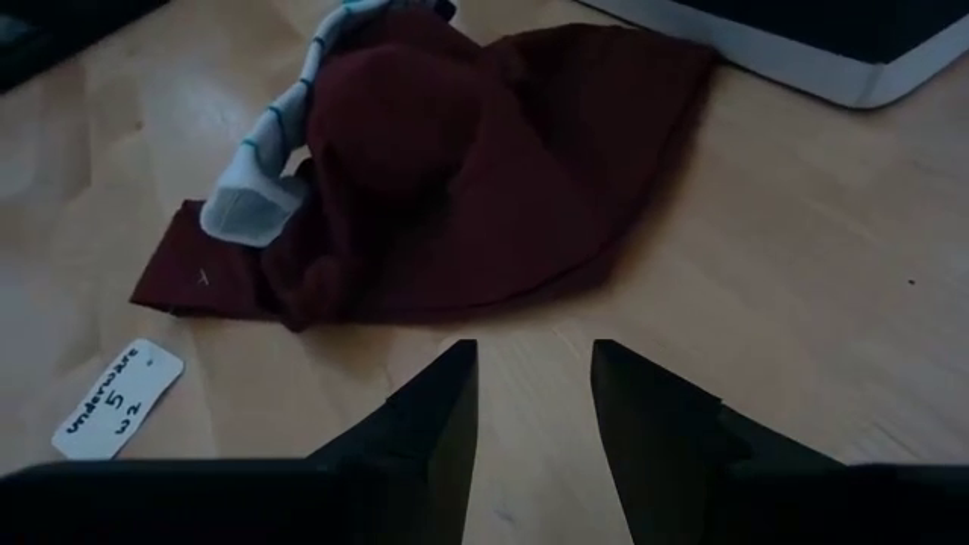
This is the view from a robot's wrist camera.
Measured from the fingertips, the maroon garment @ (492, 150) is 0.093 metres away.
For the fingers to point right at the white teal-lined cloth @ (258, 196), the wrist-cam view says move up.
Along the tool axis, the white teal-lined cloth sits beyond the tool tip by 0.085 metres.
Seen from the wrist camera, the white teal-lined cloth is offset from the fingertips by 0.097 metres to the left.
